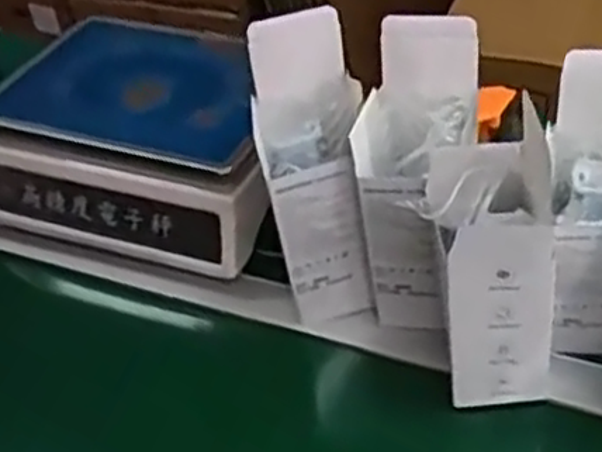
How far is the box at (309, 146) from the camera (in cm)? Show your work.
Endpoints: (300, 11), (319, 323)
Physical span ≈ 24.5 cm
Span in the image = √((319 − 300)² + (323 − 11)²) = 313 px
Focal length ≈ 930 px
Distance = focal length × physical span / span in the image = 930 × 24.5 / 313 = 72.8 cm
